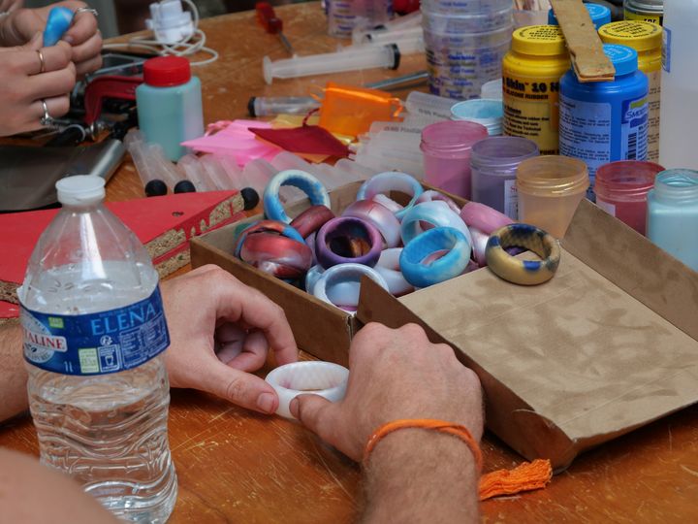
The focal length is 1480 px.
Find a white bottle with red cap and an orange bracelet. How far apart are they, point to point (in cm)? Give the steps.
White bottle with red cap: pixel (170, 104), depth ≈ 150.7 cm
Orange bracelet: pixel (488, 480), depth ≈ 99.3 cm
Difference in the image plane ≈ 41.2 cm
Depth difference = 150.7 - 99.3 = 51.4 cm
Distance = sqrt(difference in the image plane^2 + depth difference^2) = sqrt(41.2^2 + 51.4^2) = 65.9 cm
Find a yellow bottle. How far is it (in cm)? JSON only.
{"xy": [646, 64], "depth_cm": 124.8}
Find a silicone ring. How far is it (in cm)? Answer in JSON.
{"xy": [307, 382], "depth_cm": 109.2}
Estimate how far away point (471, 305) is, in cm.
108.9
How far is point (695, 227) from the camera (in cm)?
111.4
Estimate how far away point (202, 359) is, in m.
1.069
